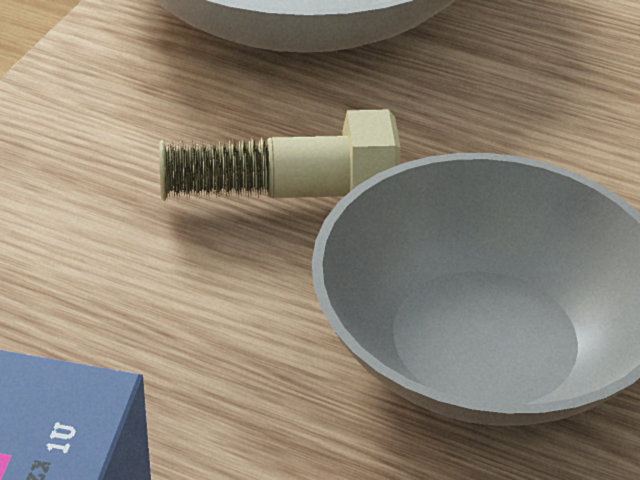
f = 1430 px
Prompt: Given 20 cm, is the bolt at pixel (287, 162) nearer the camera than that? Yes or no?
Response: No.

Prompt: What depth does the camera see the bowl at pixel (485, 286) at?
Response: 43.5 cm.

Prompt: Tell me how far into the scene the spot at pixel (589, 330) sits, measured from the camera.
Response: 42.0 cm.

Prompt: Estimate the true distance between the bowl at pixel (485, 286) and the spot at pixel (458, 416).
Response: 7.0 cm.

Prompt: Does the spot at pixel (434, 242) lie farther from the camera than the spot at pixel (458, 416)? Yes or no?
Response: Yes.

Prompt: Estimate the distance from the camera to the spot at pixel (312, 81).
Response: 51.5 cm.

